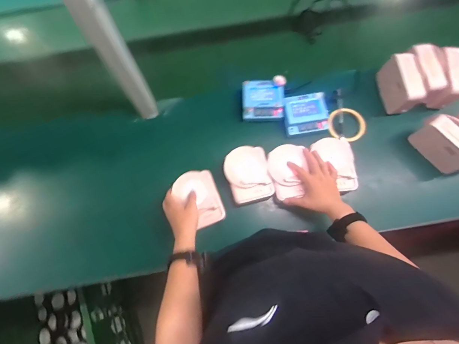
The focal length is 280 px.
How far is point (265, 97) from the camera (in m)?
0.712
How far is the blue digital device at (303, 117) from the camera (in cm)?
72.0
